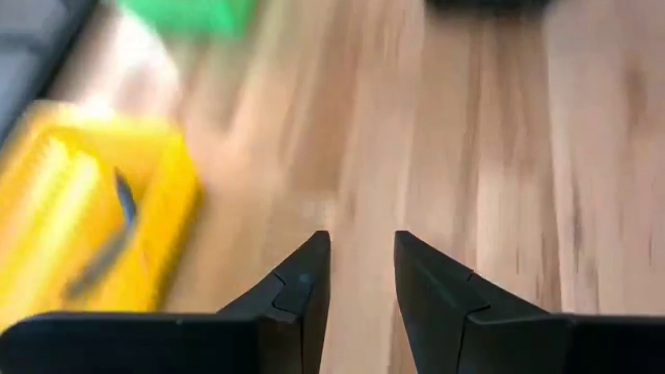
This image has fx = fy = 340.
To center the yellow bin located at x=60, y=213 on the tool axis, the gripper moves 20.3 centimetres to the left and 4.0 centimetres down.
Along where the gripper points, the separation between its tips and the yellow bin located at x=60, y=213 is 11.7 centimetres.
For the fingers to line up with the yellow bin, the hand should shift 20.3 centimetres to the left.
